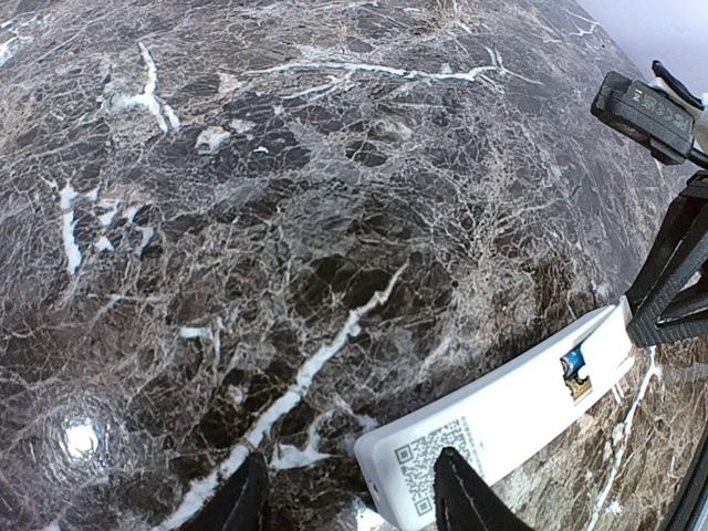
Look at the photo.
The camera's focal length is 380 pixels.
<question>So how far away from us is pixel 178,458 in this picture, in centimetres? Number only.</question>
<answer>10.6</answer>
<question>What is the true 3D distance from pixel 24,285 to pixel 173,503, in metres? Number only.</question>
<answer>0.096</answer>
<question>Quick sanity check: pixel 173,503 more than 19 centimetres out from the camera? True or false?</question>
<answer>False</answer>
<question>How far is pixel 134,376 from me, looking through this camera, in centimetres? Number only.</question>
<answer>11.1</answer>
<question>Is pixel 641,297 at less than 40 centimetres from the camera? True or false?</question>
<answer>True</answer>
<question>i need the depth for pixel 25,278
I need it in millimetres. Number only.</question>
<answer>108</answer>
